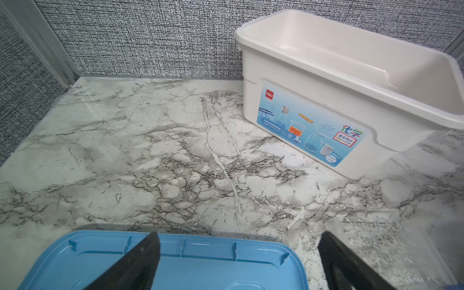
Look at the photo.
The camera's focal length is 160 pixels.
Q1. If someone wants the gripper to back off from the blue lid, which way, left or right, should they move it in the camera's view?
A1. right

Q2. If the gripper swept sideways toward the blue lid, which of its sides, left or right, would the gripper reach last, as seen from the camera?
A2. left

